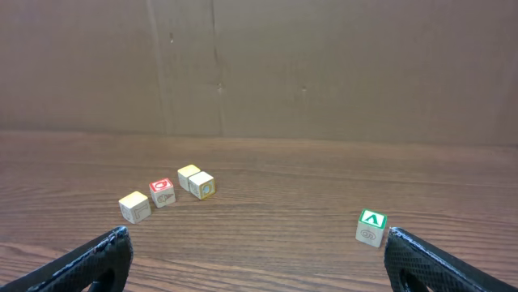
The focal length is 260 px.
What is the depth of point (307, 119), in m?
0.609
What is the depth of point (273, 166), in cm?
51.4
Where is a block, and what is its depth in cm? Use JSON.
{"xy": [369, 230], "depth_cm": 32.5}
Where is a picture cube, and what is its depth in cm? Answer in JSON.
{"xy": [202, 185], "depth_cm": 41.7}
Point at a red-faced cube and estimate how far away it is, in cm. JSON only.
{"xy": [160, 187], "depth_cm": 40.6}
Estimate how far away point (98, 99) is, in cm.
66.9
